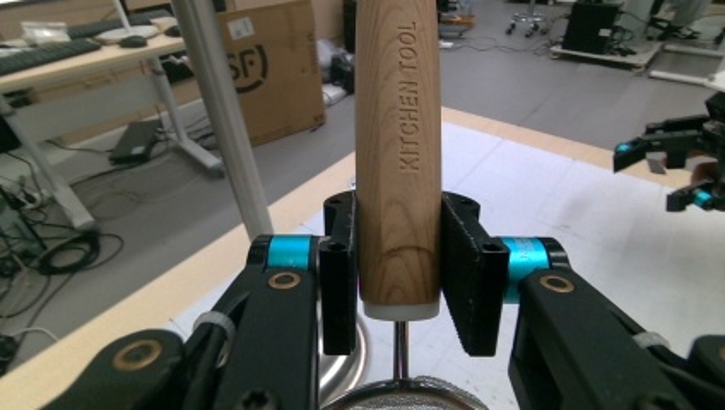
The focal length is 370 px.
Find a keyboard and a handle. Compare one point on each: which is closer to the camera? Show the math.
Keyboard: at (47, 53), depth ≈ 123.2 cm
Handle: at (395, 46), depth ≈ 9.0 cm
Comparison: 9.0 < 123.2
Closer to the camera: handle
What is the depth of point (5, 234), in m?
1.28
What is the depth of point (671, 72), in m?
2.72
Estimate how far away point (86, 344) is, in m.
0.38
